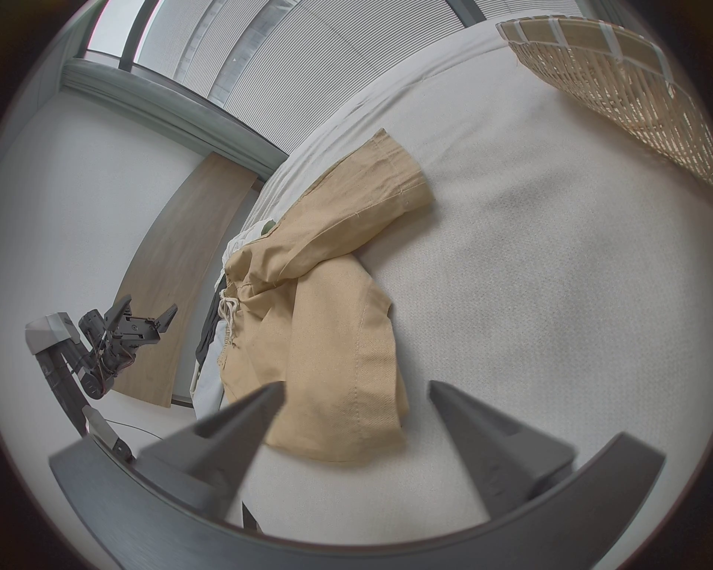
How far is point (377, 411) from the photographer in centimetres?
8.3

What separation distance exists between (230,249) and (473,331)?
688 mm

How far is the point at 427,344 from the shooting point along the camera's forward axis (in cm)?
11.0

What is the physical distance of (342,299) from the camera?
0.131m

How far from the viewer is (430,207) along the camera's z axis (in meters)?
0.142

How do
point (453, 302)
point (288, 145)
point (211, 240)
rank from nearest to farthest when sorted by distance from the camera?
point (453, 302)
point (211, 240)
point (288, 145)

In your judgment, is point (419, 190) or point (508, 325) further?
point (419, 190)

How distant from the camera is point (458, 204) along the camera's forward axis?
0.408 feet

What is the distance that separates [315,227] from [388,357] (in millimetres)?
135

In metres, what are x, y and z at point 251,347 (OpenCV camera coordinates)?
(-0.143, 0.082, 0.236)

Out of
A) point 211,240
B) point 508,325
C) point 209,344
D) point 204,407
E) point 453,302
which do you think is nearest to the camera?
point 508,325

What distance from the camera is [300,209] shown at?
357mm

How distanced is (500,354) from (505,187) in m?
0.105

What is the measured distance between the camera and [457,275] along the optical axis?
0.110 m

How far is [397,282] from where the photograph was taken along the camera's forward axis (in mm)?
143

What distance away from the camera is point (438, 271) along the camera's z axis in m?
0.122

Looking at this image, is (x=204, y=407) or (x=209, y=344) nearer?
(x=204, y=407)

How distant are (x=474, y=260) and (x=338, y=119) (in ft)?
2.507

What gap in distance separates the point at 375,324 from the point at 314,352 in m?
0.044

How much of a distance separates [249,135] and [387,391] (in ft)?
4.822

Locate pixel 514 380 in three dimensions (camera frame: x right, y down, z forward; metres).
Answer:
(0.073, 0.044, 0.069)

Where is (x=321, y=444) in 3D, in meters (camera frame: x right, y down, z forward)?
(-0.020, 0.092, 0.092)

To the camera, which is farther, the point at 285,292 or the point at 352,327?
the point at 285,292
